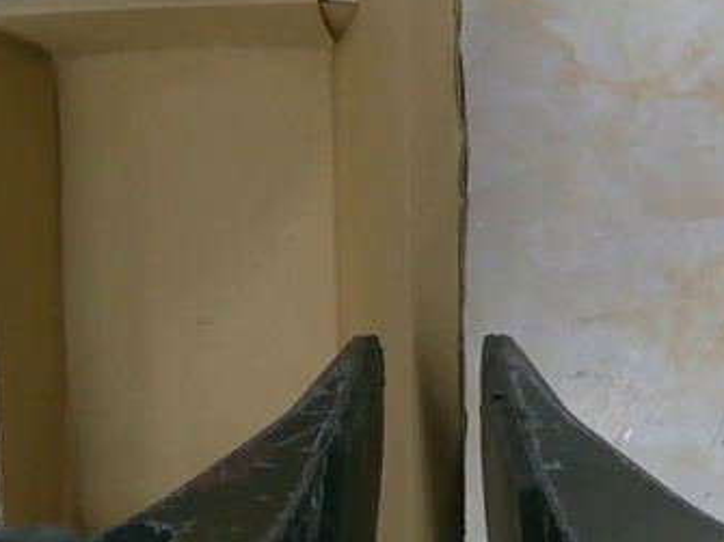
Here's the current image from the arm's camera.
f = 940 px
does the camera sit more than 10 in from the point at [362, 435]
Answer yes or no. no
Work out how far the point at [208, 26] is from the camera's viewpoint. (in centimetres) 28.1 cm
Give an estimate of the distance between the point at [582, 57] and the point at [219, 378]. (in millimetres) 157 mm
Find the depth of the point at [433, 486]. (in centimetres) 14.1 cm
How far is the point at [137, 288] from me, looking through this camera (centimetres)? 30.8 cm
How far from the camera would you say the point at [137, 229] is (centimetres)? 30.7 cm
